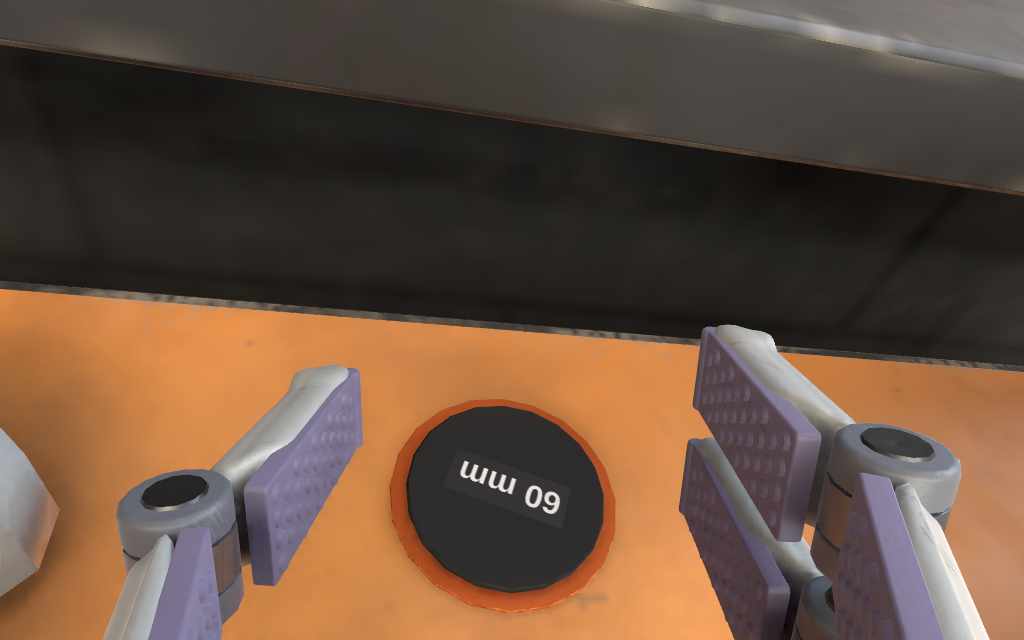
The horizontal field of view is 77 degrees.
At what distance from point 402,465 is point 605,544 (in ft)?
0.183

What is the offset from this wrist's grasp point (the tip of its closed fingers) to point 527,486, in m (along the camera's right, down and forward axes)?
(0.002, 0.018, 0.039)

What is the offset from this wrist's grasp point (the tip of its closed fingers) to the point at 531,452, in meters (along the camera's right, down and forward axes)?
(0.003, 0.011, 0.047)

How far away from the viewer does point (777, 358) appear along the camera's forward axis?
11.8 centimetres

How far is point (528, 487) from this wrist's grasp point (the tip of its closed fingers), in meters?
0.043

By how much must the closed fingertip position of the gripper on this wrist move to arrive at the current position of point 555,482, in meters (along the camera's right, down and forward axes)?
(0.009, 0.018, 0.042)

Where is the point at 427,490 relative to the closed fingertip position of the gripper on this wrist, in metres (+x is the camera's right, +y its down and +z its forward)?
(-0.023, 0.017, 0.033)

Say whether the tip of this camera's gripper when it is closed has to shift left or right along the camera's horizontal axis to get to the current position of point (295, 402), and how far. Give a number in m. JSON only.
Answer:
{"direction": "left", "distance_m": 0.043}

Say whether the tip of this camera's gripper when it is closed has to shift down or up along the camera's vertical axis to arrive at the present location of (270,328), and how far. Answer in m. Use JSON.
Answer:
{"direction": "up", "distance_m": 0.023}

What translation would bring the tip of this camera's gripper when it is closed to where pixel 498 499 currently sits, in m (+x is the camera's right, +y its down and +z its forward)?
(-0.006, 0.020, 0.035)

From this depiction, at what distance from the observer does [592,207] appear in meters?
0.341

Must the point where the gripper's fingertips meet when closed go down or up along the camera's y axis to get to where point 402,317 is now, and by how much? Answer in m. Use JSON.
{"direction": "up", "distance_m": 0.026}

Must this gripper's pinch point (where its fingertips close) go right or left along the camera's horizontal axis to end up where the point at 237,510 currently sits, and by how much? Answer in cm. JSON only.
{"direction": "left", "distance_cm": 4.5}

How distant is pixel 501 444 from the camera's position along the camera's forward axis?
17.4 cm

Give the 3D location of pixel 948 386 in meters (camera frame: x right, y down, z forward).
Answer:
(0.159, 0.024, 0.235)

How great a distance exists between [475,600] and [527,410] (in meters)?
0.056

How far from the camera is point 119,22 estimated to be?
0.151m

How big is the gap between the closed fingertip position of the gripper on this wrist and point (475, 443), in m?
0.047

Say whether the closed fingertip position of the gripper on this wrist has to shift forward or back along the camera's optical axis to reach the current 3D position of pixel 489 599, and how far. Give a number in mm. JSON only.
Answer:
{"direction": "forward", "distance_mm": 20}

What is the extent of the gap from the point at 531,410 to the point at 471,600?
0.057 metres
